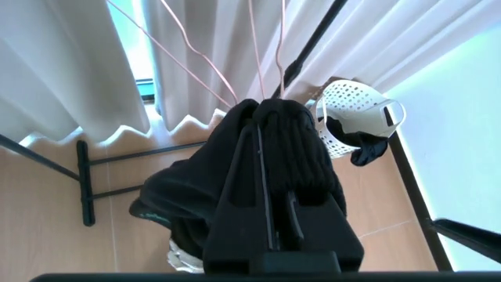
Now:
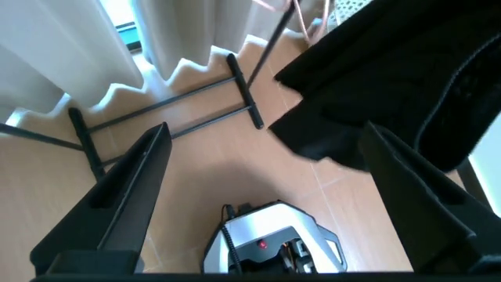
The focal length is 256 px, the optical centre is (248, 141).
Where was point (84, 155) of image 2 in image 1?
[79, 185]
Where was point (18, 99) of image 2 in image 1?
[37, 124]
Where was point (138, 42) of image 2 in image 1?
[152, 95]
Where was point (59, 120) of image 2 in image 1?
[66, 149]
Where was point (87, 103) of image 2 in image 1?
[95, 138]
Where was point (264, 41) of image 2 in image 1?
hidden
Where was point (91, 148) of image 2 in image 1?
[87, 180]
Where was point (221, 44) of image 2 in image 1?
[224, 108]
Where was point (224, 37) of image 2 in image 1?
[227, 103]
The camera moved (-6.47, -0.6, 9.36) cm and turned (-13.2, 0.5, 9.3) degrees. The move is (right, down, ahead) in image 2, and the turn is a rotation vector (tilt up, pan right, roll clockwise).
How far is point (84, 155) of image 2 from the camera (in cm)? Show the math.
Same point in image 1: (79, 185)
Lens distortion: small
Without the rotation = (79, 185) rotated by (13.2, -0.5, -9.3) degrees = (84, 152)
Disparity in y = 152 - 155 = -3 px, too small to triangulate
Depth by eye ≈ 109.7 cm
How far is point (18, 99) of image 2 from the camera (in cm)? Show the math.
Same point in image 1: (37, 124)
Lens distortion: small
Without the rotation = (37, 124) rotated by (13.2, -0.5, -9.3) degrees = (23, 99)
Disparity in x = 23 - 18 = 5 px, too small to triangulate
Depth by eye ≈ 91.6 cm
